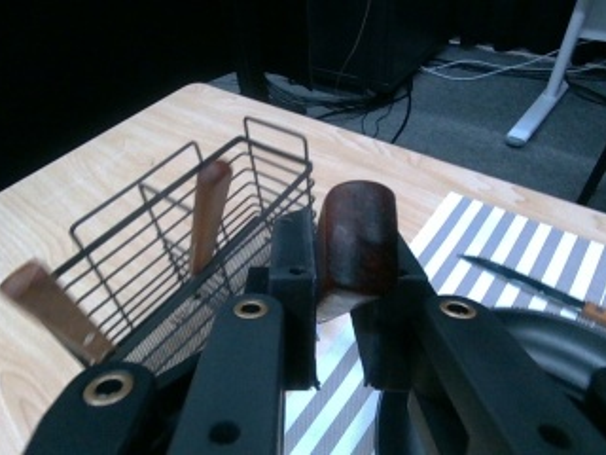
- measured distance the surface at <603, 361> to the surface at <351, 436>: 7.4 in
- measured distance the surface at <46, 239> to the surface at <483, 236>: 19.1 in
- measured distance the surface at <124, 55> to the surface at <230, 249>: 50.2 in
- camera depth of the surface at <540, 416>: 2.0 in
- range to the surface at <351, 436>: 11.6 in
- the surface at <46, 239> depth: 18.5 in
- the surface at <603, 361> range from camera: 11.7 in
- far object the surface at <483, 236> vs the surface at <230, 249>: the surface at <483, 236>
